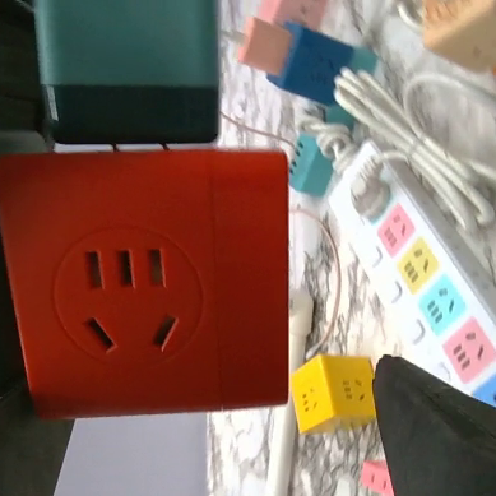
est. distance the red-orange cube socket @ (148, 256) to the plug @ (480, 33)	11.8 in
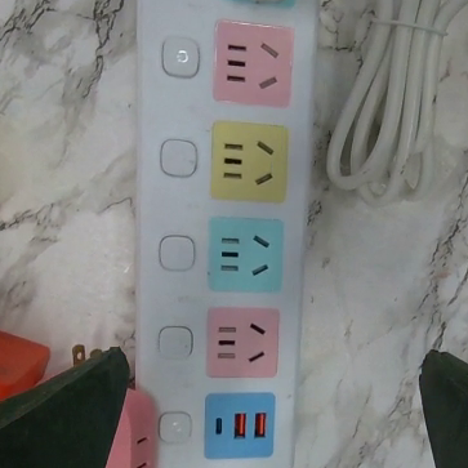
est. distance the blue block @ (223, 444) to the socket @ (249, 150)	5.5 in
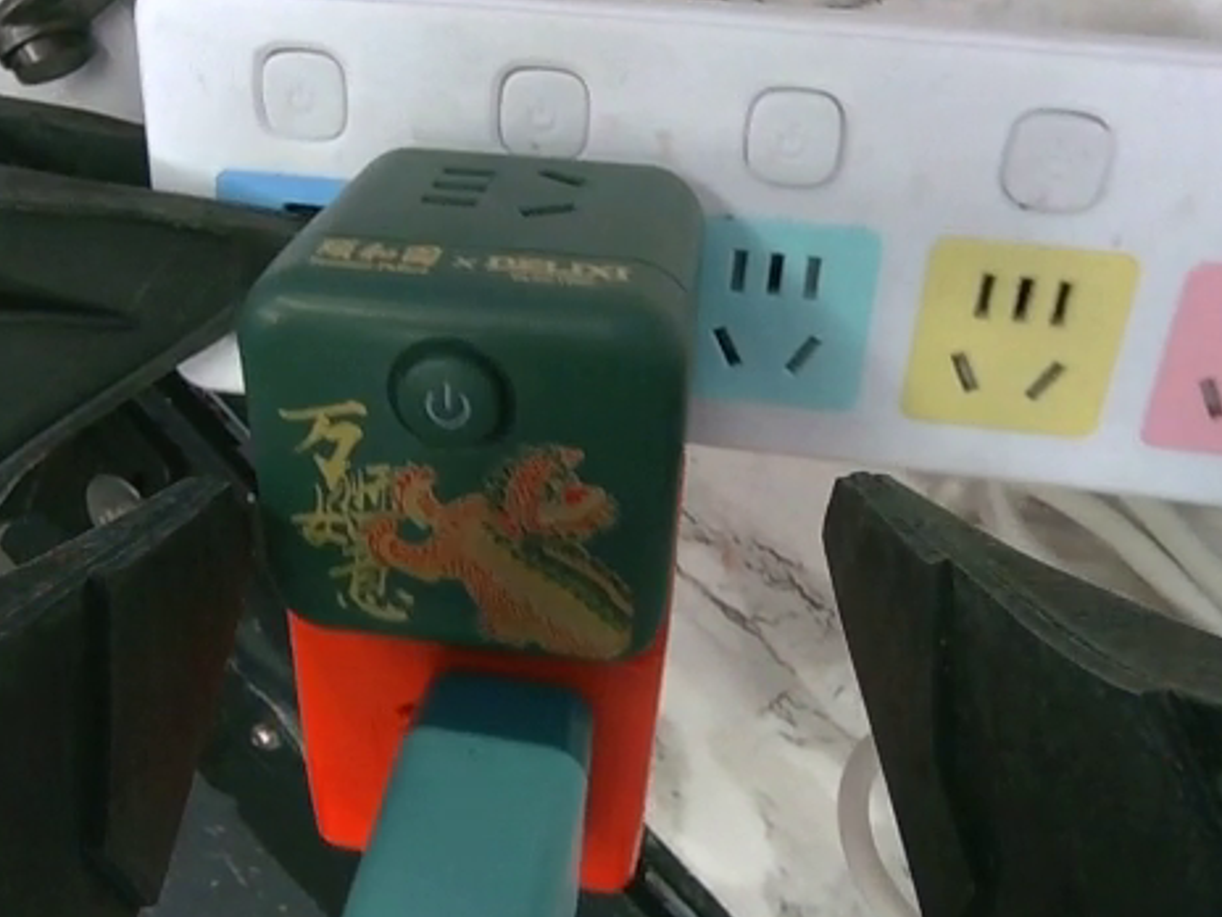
est. distance the dark green cube plug @ (470, 343) to the white power strip @ (1083, 262)	4.0 in
